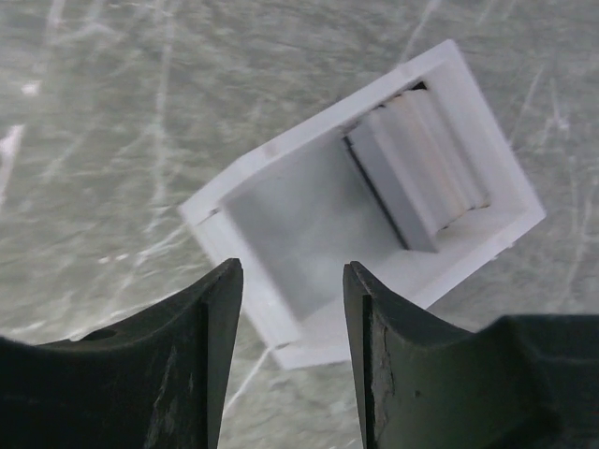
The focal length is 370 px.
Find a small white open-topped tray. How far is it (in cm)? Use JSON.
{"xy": [290, 216], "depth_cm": 26.2}
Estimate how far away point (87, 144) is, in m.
0.24
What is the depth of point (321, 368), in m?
0.27
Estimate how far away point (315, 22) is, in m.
0.27
